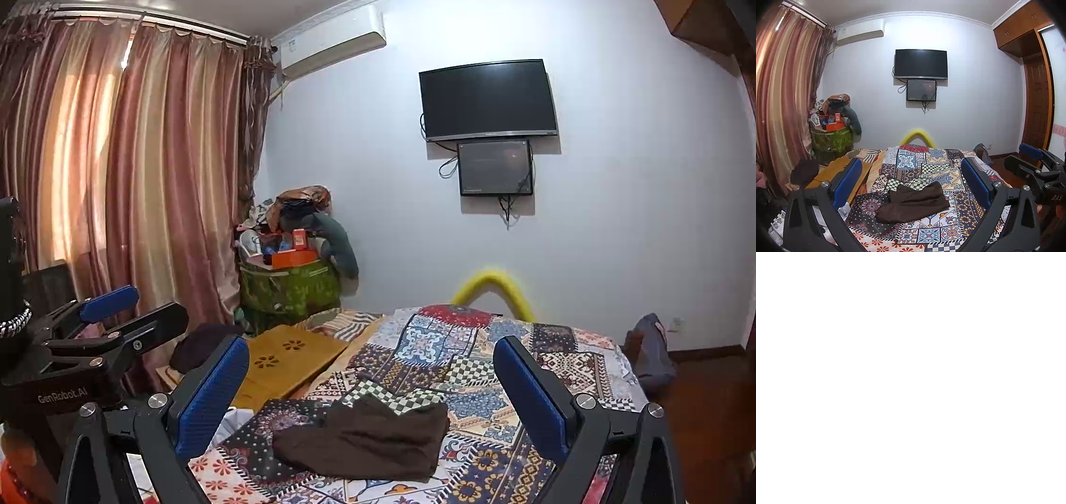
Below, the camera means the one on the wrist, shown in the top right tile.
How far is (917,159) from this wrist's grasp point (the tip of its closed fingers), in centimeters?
74.6

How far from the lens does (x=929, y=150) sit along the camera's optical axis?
0.964m

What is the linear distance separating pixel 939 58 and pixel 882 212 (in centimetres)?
171.9

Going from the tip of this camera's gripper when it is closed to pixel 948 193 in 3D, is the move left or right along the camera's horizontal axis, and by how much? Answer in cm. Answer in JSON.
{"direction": "right", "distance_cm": 16.5}

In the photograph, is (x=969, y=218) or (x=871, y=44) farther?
(x=871, y=44)

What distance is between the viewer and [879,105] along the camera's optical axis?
1.655 metres

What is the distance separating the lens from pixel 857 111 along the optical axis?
167.4 cm

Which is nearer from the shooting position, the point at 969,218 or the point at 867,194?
the point at 969,218

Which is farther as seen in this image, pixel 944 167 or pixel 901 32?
pixel 901 32

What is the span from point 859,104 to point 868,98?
0.580 ft

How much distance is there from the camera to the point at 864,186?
0.614 metres

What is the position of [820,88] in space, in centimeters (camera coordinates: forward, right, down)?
(157.2, -159.9, -63.9)

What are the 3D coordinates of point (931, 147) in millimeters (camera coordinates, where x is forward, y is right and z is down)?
(1713, 300, 319)

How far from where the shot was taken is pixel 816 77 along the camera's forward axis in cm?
134.9

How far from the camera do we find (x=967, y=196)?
1.333 ft

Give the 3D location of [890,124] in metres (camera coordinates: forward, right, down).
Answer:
(1.702, -0.311, -0.005)

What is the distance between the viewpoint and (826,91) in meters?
1.621

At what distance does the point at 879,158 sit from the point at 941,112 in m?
1.116

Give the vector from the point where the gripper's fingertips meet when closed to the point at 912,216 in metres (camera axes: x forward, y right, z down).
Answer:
(0.206, 0.003, 0.293)

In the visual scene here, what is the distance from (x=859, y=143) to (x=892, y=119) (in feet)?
2.231

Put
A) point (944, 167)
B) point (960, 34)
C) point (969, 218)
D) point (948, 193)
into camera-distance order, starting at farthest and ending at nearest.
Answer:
1. point (960, 34)
2. point (944, 167)
3. point (948, 193)
4. point (969, 218)

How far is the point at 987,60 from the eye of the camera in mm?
1463

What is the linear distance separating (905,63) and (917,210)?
159.3cm

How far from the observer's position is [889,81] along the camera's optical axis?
158.9 centimetres

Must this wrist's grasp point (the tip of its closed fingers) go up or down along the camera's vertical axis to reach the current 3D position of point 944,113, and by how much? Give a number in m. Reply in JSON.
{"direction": "up", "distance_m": 0.194}

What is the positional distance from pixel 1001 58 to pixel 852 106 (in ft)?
8.849

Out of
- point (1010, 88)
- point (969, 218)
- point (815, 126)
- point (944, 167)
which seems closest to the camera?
point (969, 218)
